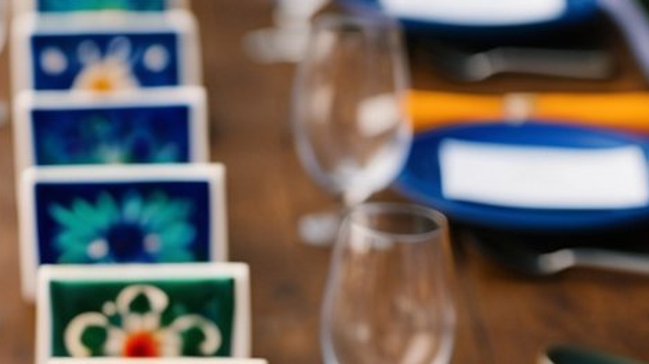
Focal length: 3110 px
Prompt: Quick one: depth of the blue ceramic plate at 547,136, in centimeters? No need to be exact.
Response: About 243 cm.

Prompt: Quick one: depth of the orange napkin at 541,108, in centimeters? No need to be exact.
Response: About 247 cm.

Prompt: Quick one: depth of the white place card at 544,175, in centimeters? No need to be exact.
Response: About 236 cm.

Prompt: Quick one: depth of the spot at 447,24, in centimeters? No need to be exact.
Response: About 265 cm.

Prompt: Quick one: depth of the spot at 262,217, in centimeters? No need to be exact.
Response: About 237 cm.

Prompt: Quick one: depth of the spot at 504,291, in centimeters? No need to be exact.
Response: About 225 cm.

